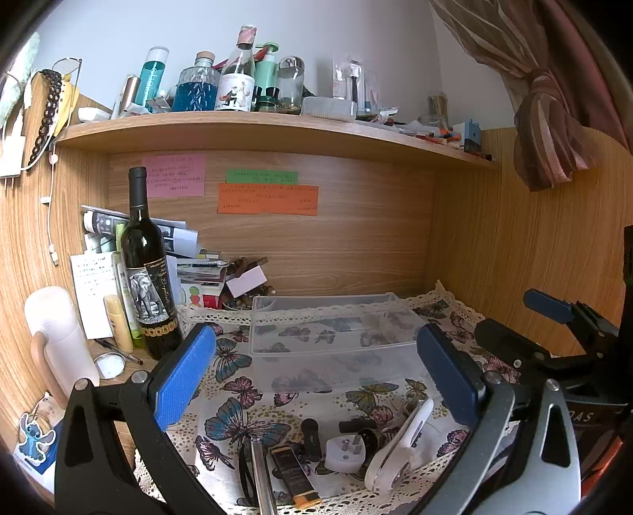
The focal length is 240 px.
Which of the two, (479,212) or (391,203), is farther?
(391,203)

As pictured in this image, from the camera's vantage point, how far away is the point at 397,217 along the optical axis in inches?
22.13

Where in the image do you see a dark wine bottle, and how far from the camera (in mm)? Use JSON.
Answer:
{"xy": [148, 269], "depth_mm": 266}

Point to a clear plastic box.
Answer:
[332,341]

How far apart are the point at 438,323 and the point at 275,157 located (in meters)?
0.485

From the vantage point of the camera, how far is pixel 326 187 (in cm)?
49.8

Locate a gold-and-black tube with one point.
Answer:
(295, 475)

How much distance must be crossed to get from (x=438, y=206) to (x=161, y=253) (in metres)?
0.604

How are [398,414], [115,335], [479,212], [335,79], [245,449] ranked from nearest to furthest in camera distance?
[245,449] < [398,414] < [115,335] < [335,79] < [479,212]

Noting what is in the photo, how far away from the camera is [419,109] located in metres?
0.520

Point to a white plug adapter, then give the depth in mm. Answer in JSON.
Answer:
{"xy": [346, 452], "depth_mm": 172}

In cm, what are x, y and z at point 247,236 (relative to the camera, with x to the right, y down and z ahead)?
(-14.2, -3.9, 48.0)

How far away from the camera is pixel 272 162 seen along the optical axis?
0.453 m

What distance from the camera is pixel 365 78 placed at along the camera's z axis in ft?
1.352

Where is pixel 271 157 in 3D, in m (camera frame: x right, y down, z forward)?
(-0.089, -0.194, 0.449)

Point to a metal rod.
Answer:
(263, 475)

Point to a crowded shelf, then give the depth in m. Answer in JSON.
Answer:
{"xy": [257, 127], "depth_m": 0.259}

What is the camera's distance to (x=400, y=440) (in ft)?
0.578

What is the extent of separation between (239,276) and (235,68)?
0.340m

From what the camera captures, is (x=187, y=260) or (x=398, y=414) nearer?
(x=398, y=414)

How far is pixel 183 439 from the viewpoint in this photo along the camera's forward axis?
0.173 m

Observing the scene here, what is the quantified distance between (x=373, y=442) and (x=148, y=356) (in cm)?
35.3

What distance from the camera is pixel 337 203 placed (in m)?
0.514
